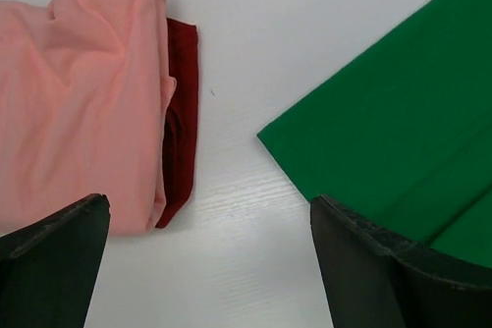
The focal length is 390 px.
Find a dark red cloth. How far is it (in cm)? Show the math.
Location: (181, 115)
Opposite edges: (175, 214), (185, 24)
Size in the image = sqrt((185 - 175)**2 + (214 - 24)**2) = 190 px
Physical size ~ 18.8 cm
Depth = focal length * physical size / size in the image = 390 * 18.8 / 190 = 38.6 cm
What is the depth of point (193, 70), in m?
0.375
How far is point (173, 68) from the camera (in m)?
0.376
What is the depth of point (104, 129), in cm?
33.8
